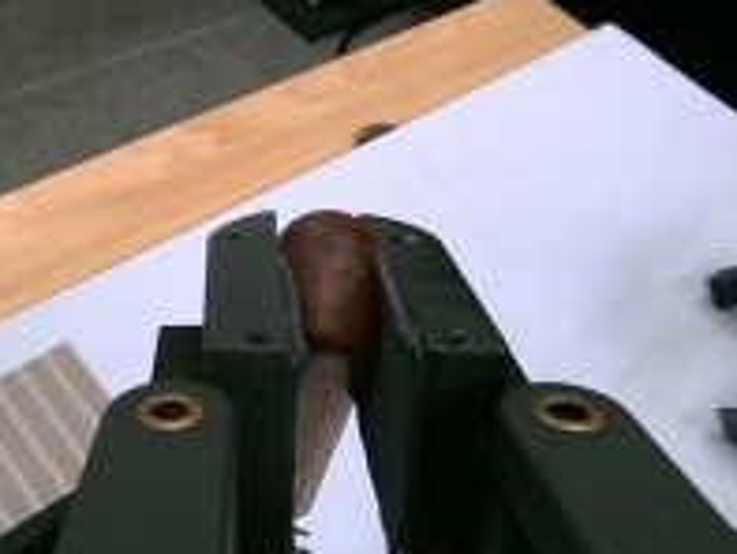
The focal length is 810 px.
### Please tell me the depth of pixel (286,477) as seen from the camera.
0.081 meters

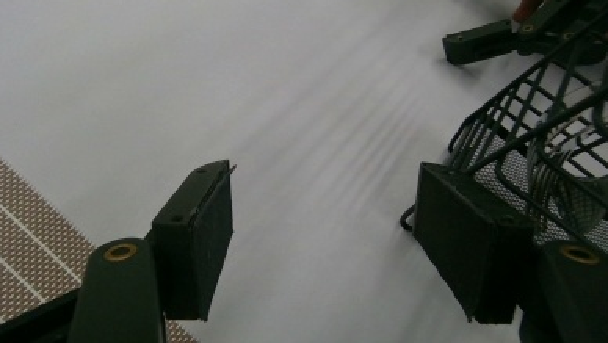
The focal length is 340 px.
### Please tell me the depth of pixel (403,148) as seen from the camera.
0.207 meters

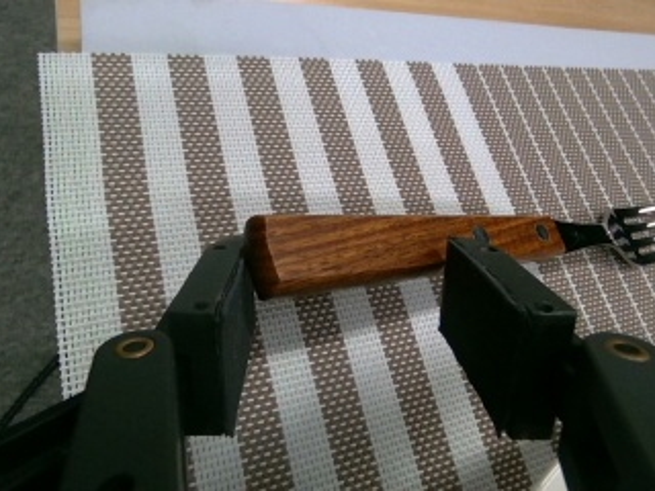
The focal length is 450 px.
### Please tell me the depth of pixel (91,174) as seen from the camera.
0.122 meters

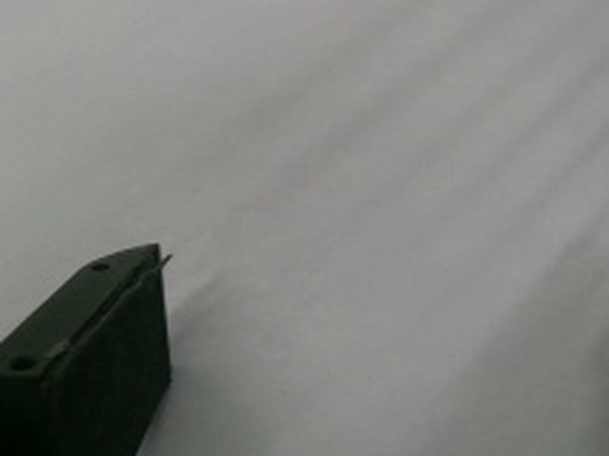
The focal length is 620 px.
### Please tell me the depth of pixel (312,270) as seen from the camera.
0.114 meters

